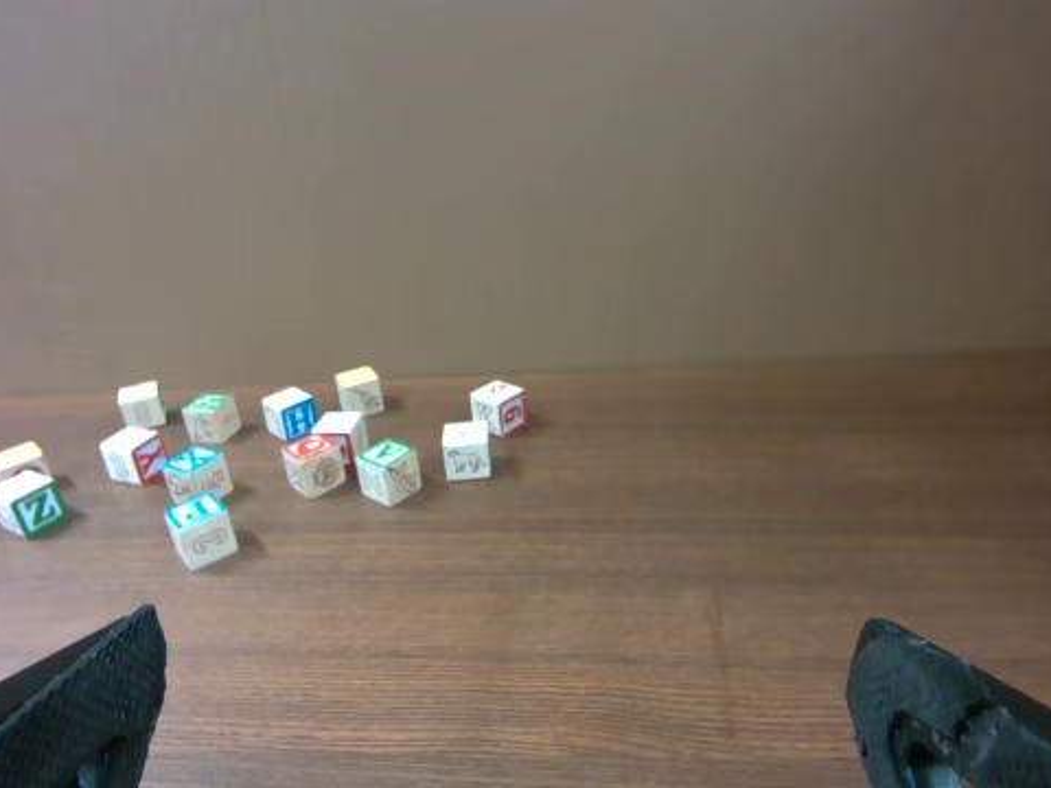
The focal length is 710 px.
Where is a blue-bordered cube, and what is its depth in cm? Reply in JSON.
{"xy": [195, 469], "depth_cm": 46.4}
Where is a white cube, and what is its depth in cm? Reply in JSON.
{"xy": [200, 524], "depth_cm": 41.0}
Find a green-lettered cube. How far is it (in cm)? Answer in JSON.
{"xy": [25, 495], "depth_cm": 45.5}
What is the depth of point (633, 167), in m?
0.550
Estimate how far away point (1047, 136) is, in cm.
51.8
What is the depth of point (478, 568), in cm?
39.6
